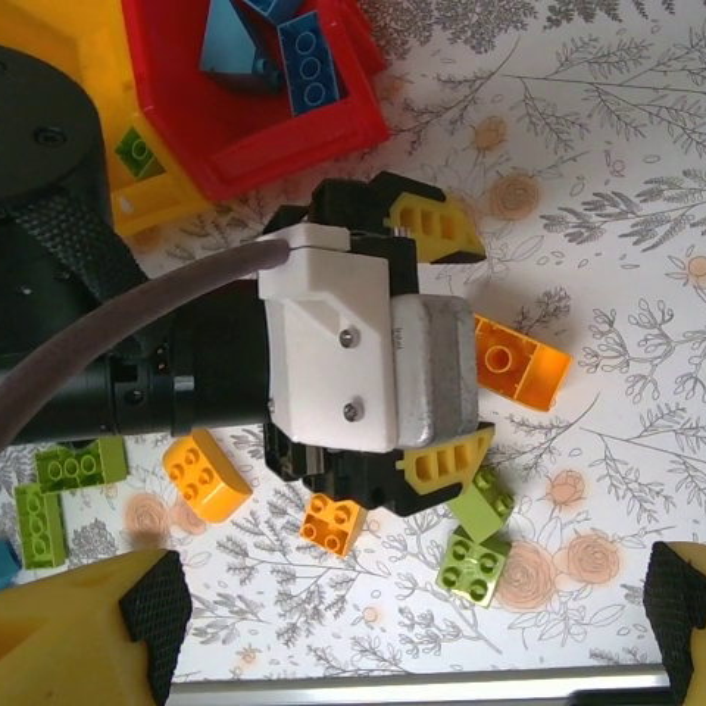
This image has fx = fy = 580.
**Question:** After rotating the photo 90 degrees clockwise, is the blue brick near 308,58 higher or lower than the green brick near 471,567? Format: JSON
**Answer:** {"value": "higher"}

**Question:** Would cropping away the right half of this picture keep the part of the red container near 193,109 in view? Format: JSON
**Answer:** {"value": "yes"}

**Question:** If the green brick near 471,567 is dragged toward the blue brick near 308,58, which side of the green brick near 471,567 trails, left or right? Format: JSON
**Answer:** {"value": "right"}

